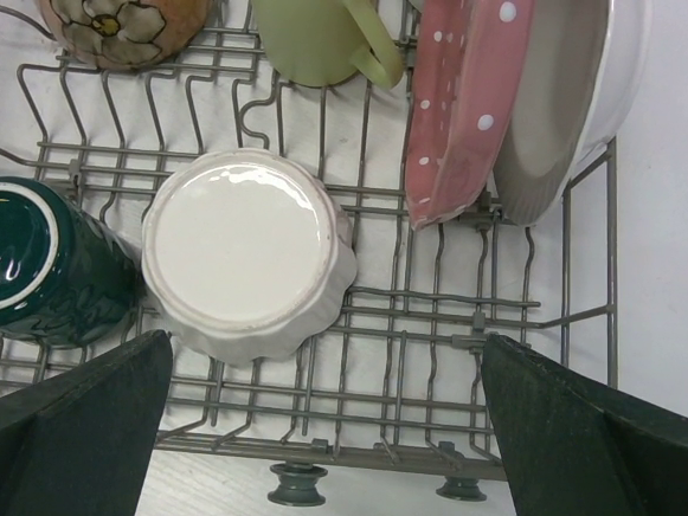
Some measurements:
Q1. Locate the upturned white bowl and estimate the distance from the camera (centimetres). (Use "NOT_FOUND" if it's out of view.)
A1. 245,250, 30.2 centimetres

Q2. Give the pixel coordinates of a white plate. (Use "NOT_FOUND" if it's out of view.)
A2. 571,107

Q3. How far back from the lens is the pink white-dotted plate? (Use "NOT_FOUND" if it's out of view.)
A3. Approx. 20.3 centimetres.

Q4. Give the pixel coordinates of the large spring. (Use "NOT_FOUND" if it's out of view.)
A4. NOT_FOUND

Q5. Do you see a rack anywhere?
A5. Yes.

